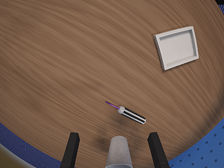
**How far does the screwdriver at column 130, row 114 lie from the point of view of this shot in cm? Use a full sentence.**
The distance between the lens and the screwdriver at column 130, row 114 is 24.1 centimetres.

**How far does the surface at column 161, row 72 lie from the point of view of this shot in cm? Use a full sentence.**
The distance between the lens and the surface at column 161, row 72 is 21.7 centimetres.

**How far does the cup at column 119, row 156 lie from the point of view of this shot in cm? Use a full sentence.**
The distance between the lens and the cup at column 119, row 156 is 22.9 centimetres.

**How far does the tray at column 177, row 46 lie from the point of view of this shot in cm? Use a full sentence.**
The distance between the lens and the tray at column 177, row 46 is 18.9 centimetres.

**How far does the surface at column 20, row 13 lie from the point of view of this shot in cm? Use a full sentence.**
The distance between the lens and the surface at column 20, row 13 is 15.4 centimetres.

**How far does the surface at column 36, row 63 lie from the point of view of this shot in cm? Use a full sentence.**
The distance between the lens and the surface at column 36, row 63 is 21.0 centimetres.

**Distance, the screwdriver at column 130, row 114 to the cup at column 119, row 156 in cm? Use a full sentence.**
Measured point to point, the screwdriver at column 130, row 114 and the cup at column 119, row 156 are 11.1 centimetres apart.

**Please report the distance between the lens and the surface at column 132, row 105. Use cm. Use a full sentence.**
The distance between the lens and the surface at column 132, row 105 is 25.3 centimetres.

